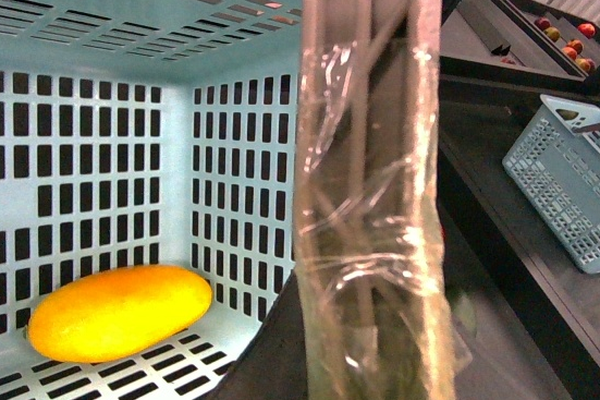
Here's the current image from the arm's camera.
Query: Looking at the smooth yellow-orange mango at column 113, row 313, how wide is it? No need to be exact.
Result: 0.06 metres
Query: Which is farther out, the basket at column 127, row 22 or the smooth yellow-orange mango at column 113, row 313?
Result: the smooth yellow-orange mango
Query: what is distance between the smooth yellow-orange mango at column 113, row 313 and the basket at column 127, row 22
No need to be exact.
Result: 0.20 metres
